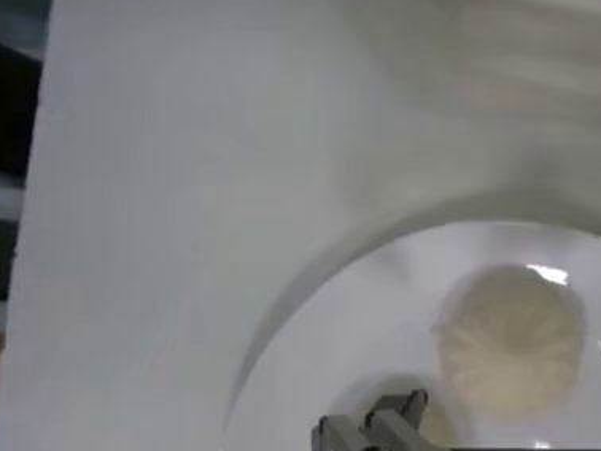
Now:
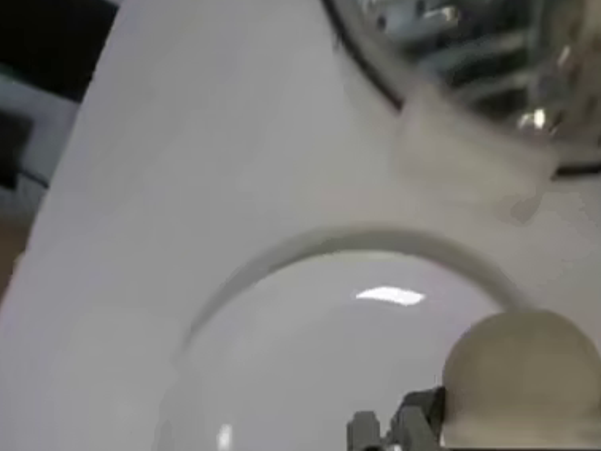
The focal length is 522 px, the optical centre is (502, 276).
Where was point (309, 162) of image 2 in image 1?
[331, 144]
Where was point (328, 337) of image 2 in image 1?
[409, 367]
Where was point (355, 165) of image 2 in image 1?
[391, 133]
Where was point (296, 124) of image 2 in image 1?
[304, 99]
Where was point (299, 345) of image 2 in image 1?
[374, 386]
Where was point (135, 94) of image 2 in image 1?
[98, 111]
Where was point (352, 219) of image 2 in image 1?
[403, 204]
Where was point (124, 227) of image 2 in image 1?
[119, 283]
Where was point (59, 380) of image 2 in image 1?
out of view
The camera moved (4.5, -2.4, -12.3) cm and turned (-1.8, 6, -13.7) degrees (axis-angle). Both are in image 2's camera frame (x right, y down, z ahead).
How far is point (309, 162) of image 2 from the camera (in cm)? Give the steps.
Match in image 1: (331, 144)
Lens distortion: small
Corrected for the turn = (331, 144) rotated by (1.8, -6, 13.7) degrees = (307, 76)
Shift in y = 76 - 162 = -86 px
Pixels from centre = 76 - 276 = -200 px
Depth = (focal length * move down - pixels from centre * move ahead) / shift = (522 * (-2.4) - (-200) * (-12.3)) / (-86) = (-1252.8 - 2460) / (-86) = -3712.8 / (-86) = 43.2 cm
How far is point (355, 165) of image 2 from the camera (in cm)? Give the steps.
Match in image 1: (391, 133)
Lens distortion: small
Corrected for the turn = (391, 133) rotated by (1.8, -6, 13.7) degrees = (372, 82)
Shift in y = 82 - 165 = -83 px
Pixels from centre = 82 - 276 = -194 px
Depth = (focal length * move down - pixels from centre * move ahead) / shift = (522 * (-2.4) - (-194) * (-12.3)) / (-83) = (-1252.8 - 2386.2) / (-83) = -3639 / (-83) = 43.8 cm
